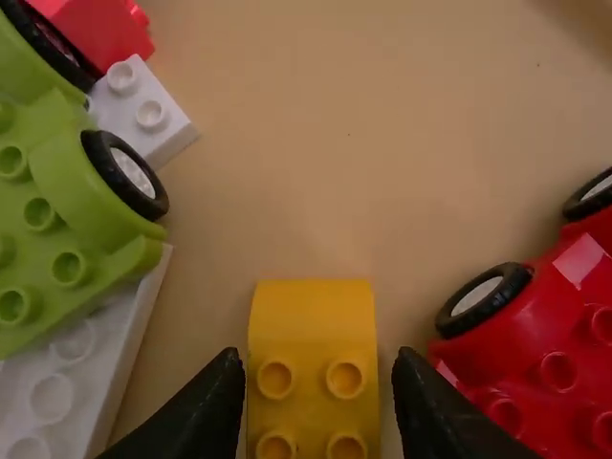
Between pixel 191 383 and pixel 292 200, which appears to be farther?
pixel 292 200

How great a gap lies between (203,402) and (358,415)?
0.036 metres

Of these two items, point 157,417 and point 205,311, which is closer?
point 157,417

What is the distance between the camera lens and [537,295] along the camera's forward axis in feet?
0.272

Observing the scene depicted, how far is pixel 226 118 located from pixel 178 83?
0.022 metres

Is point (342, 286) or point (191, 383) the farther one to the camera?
point (342, 286)

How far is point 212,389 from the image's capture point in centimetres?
7.0

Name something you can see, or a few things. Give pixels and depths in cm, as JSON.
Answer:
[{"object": "yellow block", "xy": [312, 325], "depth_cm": 9.1}, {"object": "white brick", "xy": [143, 110], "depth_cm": 11.3}]

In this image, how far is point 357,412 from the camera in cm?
8.3

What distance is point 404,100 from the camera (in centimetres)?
12.0

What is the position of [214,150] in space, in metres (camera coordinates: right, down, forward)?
(-0.033, -0.027, 0.122)

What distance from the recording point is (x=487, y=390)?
83 mm

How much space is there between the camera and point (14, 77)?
96 millimetres

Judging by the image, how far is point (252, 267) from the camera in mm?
115

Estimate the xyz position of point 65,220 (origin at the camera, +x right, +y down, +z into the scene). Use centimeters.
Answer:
(-5.7, -0.3, 8.4)

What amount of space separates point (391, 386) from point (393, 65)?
0.101m

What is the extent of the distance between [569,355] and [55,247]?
122mm

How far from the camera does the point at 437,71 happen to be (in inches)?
4.77
